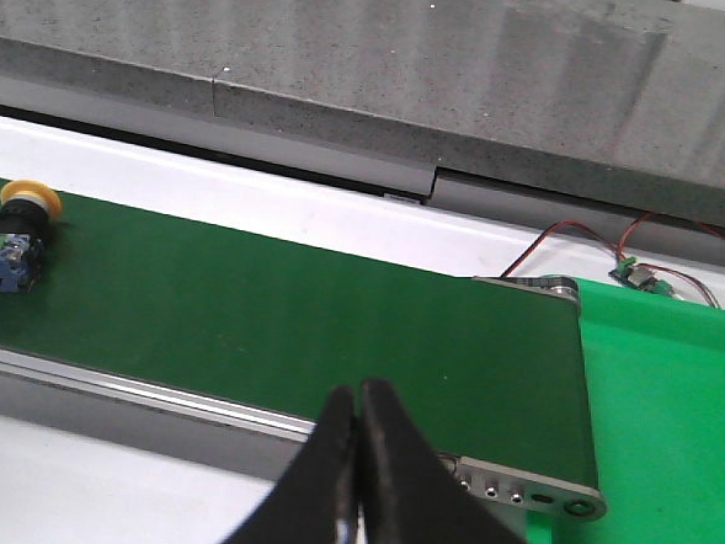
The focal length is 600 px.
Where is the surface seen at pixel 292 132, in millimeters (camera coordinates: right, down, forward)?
(-69, -137, 594)

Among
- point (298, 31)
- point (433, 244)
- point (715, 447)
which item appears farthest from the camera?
point (298, 31)

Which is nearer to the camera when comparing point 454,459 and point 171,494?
point 454,459

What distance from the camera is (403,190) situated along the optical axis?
0.627 meters

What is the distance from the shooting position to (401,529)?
68 mm

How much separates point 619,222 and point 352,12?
1.394 ft

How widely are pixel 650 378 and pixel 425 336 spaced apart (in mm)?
207

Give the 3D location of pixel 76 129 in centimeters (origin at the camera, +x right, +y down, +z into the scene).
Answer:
(-30.7, -15.3, 65.0)

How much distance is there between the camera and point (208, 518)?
1.189 feet

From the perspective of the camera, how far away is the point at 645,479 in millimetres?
409

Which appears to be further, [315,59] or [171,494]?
[315,59]

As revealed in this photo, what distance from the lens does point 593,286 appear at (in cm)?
51.1

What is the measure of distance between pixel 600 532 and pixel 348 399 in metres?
0.339

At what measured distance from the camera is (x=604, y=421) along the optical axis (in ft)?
1.453

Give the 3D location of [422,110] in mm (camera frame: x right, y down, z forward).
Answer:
(58, -157, 586)

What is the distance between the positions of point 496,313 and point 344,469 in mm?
349

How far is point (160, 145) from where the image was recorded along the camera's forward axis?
645mm

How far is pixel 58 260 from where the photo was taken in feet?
1.332

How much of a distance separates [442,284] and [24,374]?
27.1 cm

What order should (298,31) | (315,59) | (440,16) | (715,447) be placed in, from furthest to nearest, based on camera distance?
(440,16) > (298,31) > (315,59) > (715,447)

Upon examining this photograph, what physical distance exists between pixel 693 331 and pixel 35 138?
2.145ft

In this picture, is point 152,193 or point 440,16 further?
point 440,16

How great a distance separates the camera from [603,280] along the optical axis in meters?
0.569
